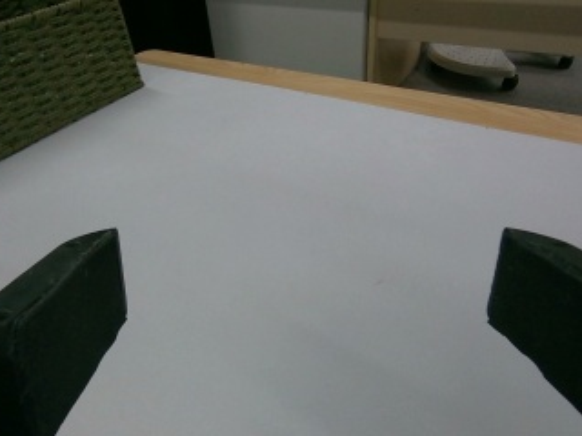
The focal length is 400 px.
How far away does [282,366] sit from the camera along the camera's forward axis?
217 millimetres

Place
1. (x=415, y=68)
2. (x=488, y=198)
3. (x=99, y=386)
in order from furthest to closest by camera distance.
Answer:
(x=415, y=68)
(x=488, y=198)
(x=99, y=386)

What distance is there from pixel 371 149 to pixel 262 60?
4.847 ft

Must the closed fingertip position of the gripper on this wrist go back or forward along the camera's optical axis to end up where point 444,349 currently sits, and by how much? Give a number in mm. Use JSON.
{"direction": "forward", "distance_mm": 105}

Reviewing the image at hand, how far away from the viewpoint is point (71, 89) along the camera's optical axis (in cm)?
44.6

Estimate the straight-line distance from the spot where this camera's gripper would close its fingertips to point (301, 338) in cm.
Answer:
13.2

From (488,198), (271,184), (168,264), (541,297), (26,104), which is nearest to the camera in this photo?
(541,297)

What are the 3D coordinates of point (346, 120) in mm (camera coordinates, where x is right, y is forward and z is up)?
(57, 414, 101)

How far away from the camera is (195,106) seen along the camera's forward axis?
469 millimetres

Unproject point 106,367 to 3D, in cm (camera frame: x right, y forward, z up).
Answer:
(-10.6, 22.1, -8.6)

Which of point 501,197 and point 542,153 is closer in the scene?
point 501,197

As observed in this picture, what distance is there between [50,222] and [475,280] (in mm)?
330

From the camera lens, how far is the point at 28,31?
39.3cm

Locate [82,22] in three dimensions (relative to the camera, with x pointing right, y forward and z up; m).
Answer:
(-0.237, 0.435, 0.223)

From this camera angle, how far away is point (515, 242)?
81 mm

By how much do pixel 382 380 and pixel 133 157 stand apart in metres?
0.314

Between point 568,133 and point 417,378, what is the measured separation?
1.070 feet

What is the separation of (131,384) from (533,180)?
320 millimetres

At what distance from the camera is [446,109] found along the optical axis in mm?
455

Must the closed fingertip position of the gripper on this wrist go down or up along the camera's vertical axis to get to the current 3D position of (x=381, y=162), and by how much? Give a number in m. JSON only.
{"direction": "up", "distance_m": 0.055}

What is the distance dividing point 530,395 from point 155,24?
60.13 inches

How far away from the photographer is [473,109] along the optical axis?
17.68 inches

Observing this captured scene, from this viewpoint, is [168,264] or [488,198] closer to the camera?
[168,264]

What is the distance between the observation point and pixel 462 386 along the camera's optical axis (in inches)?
7.98

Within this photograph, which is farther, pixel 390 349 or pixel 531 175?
pixel 531 175

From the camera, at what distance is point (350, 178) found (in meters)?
0.340

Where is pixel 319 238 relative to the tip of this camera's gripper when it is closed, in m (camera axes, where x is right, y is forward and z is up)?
(0.017, 0.176, -0.009)
